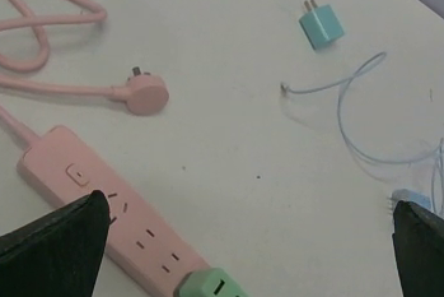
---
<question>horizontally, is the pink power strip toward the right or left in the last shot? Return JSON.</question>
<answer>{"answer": "left"}</answer>
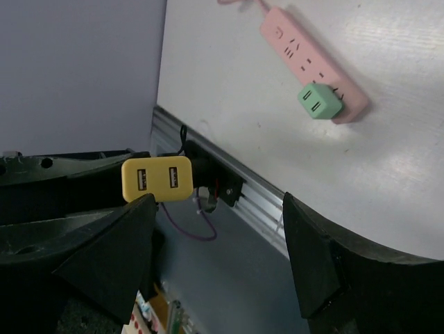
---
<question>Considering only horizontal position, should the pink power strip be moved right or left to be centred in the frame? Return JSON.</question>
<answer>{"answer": "left"}</answer>
